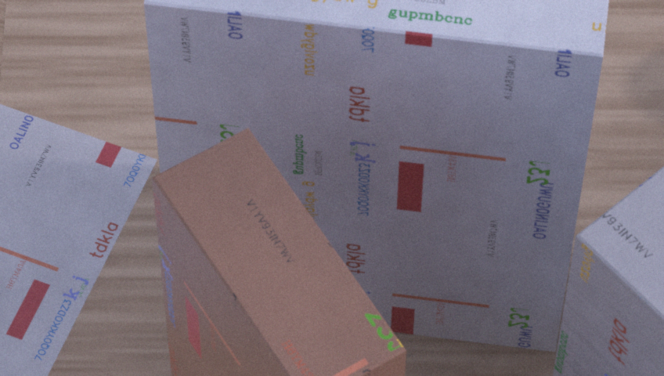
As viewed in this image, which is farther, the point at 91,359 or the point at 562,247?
the point at 91,359

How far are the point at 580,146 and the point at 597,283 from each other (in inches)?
3.52

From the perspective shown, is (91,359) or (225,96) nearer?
(225,96)

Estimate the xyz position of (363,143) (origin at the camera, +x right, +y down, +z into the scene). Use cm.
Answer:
(1.1, -1.6, 97.7)

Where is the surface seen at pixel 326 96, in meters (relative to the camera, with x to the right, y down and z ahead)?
(-0.002, -0.031, 0.953)

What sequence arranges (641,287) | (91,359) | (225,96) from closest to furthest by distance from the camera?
1. (641,287)
2. (225,96)
3. (91,359)

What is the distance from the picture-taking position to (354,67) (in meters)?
0.935

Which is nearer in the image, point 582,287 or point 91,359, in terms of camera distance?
point 582,287

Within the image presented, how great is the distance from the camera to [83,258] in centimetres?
111.3

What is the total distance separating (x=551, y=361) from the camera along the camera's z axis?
1091mm

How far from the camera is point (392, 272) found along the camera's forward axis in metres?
1.055

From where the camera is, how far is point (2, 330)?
1.096 metres

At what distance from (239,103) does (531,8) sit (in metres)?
0.112

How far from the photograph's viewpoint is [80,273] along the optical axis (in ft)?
3.640

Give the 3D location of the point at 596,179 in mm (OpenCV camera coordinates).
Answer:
(107, -3, 1133)

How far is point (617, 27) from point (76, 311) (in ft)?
0.850

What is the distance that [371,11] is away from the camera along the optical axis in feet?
3.009

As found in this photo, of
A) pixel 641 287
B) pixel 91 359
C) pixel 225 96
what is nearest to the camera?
pixel 641 287

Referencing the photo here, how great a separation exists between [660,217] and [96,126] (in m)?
0.337

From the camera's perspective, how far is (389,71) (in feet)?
3.066

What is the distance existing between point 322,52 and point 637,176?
9.59 inches

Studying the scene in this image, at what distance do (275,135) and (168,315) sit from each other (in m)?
0.074

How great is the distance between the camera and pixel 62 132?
114.3 cm
